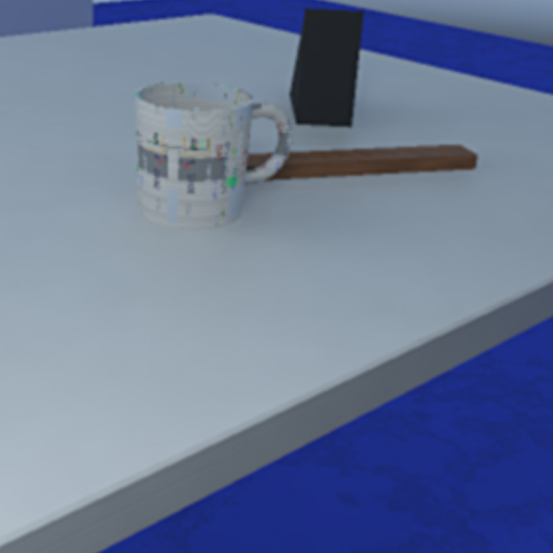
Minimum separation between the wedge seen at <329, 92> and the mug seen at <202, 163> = 0.194 meters
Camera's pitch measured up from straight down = 66 degrees
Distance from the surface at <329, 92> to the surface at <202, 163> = 0.290 meters
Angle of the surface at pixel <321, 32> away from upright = 0 degrees
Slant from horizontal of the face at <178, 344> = 0 degrees
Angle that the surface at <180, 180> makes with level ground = 87 degrees
